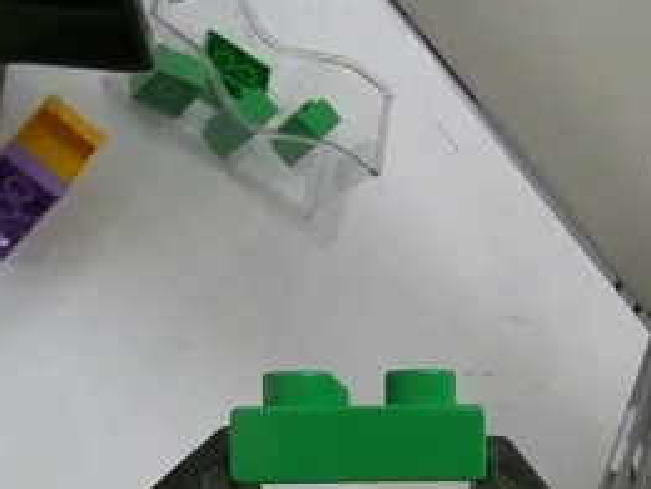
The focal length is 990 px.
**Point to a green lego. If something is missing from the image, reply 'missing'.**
[359, 432]

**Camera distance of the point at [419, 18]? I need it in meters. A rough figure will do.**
The point at [419, 18] sits about 0.92 m away.

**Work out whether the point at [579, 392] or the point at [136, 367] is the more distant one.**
The point at [579, 392], by depth.

